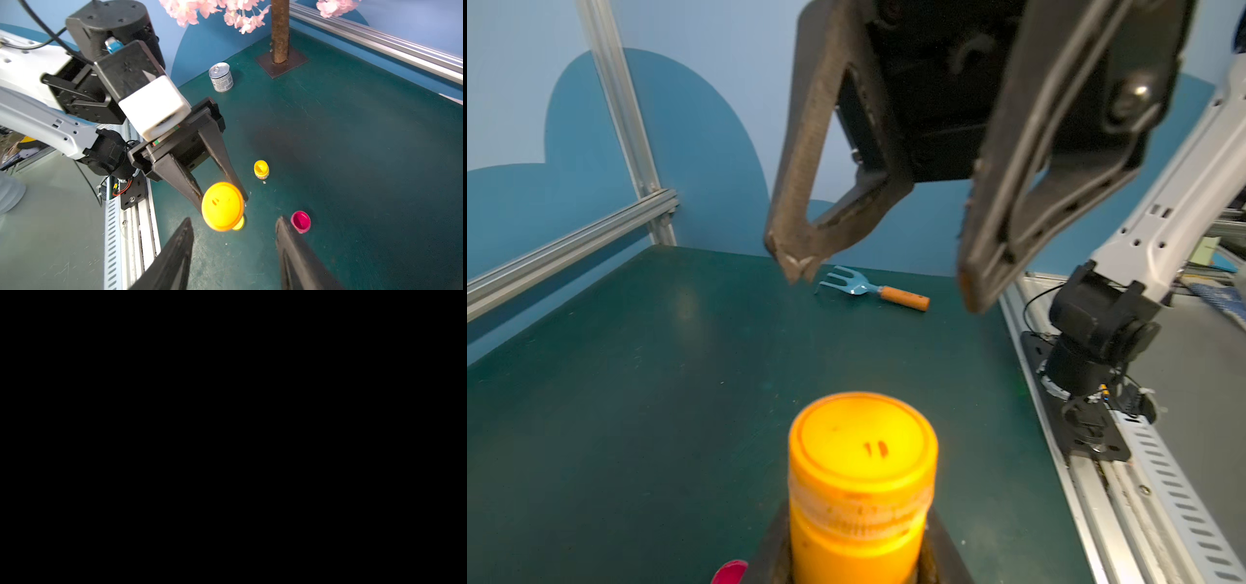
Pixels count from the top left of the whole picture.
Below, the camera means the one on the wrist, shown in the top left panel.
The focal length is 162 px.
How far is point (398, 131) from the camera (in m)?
0.369
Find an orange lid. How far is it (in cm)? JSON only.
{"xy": [222, 205], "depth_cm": 12.5}
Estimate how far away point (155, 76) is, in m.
0.093
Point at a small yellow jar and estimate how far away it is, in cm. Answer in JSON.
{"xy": [261, 170], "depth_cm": 36.6}
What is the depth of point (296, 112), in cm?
46.2
